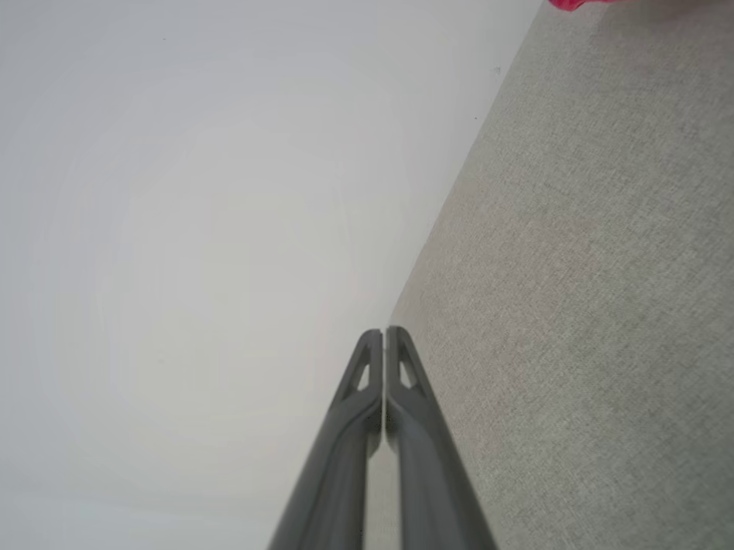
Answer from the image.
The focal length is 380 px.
- depth at the surface at (x=550, y=279) (centimetres): 20.5
- the surface at (x=557, y=235) range from camera (centimetres): 21.0
- the surface at (x=574, y=387) camera range (centimetres): 17.3
- nearer to lens (the surface at (x=690, y=74) / the surface at (x=499, y=413)): surface at (x=690, y=74)
- camera depth of the surface at (x=563, y=337) (centimetres): 18.6
